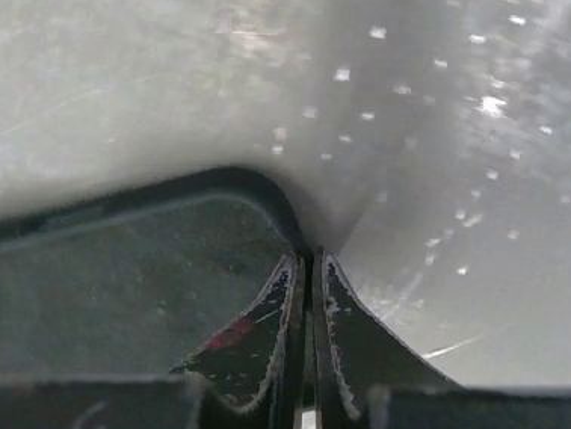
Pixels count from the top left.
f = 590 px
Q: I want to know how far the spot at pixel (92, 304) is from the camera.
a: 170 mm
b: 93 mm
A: a
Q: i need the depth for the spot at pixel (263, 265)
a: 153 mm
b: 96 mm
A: a
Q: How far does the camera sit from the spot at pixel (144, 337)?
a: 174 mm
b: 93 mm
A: a
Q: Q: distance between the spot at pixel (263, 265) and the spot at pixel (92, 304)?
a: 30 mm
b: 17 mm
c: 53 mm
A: c
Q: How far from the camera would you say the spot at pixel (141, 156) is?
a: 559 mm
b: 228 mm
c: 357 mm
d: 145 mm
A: d
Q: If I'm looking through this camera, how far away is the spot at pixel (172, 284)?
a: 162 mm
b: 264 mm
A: a
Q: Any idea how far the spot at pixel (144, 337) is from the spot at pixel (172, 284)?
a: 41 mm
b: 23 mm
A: b
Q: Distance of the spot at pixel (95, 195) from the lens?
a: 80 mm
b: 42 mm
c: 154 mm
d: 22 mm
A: c
